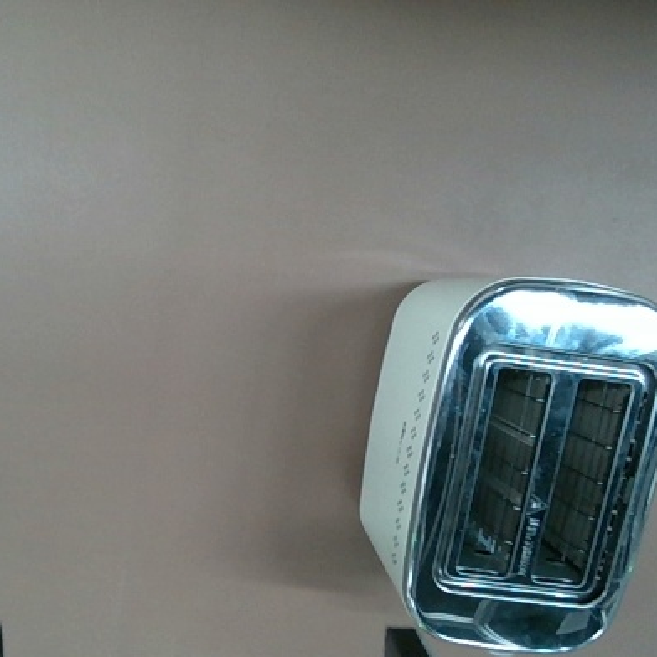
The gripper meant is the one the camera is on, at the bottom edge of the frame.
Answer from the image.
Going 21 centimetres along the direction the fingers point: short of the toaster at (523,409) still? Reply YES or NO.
YES

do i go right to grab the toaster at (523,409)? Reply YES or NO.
YES

